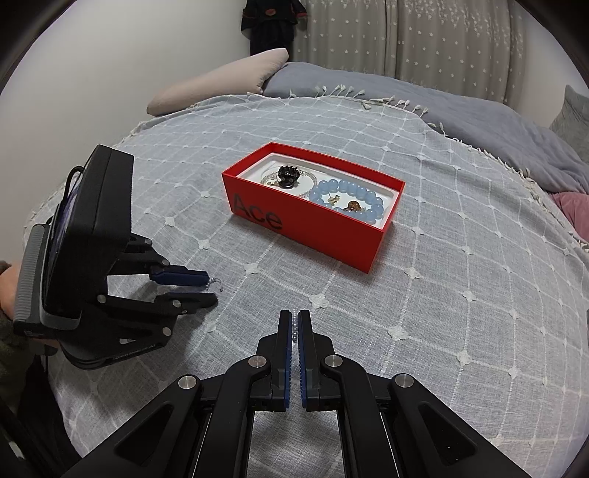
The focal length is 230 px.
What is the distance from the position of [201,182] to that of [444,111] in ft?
2.507

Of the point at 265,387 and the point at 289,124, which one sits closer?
the point at 265,387

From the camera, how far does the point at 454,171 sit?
0.318 metres

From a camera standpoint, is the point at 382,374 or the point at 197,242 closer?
the point at 382,374

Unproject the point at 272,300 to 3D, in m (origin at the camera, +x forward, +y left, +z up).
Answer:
(0.196, 0.020, -0.037)

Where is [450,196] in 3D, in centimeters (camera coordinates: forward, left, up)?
(28.9, -24.5, 9.8)

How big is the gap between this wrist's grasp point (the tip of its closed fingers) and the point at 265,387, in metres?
0.061

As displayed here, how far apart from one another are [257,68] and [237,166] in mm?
807

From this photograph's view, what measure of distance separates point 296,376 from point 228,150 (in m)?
0.404

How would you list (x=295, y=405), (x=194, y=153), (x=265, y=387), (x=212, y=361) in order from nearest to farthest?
(x=265, y=387), (x=295, y=405), (x=212, y=361), (x=194, y=153)

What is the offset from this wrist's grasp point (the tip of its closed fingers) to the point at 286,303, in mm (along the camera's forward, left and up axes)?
(65, 8, -2)

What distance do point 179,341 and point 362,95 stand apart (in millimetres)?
768

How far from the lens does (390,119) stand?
521mm

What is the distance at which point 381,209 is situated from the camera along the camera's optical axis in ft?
0.668

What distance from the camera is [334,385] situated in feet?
0.240

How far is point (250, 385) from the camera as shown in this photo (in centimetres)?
6.9

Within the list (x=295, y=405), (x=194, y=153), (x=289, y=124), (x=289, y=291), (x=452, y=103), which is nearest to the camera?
(x=295, y=405)

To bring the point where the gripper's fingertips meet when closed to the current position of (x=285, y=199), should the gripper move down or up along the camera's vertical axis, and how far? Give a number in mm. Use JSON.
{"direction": "up", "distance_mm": 91}

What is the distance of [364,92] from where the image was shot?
1.813 ft

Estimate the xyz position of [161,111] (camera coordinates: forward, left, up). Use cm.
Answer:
(71.2, 58.7, 64.8)

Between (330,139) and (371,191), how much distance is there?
0.249 m

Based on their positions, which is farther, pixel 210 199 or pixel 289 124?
pixel 289 124

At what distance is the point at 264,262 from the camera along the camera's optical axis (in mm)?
222

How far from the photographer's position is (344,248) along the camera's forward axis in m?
0.204

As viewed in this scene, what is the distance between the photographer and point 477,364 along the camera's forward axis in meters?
0.139

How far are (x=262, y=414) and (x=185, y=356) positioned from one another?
0.080 m

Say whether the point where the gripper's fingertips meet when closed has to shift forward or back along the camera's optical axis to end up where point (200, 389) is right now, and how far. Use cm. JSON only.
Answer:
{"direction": "back", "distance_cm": 6.4}
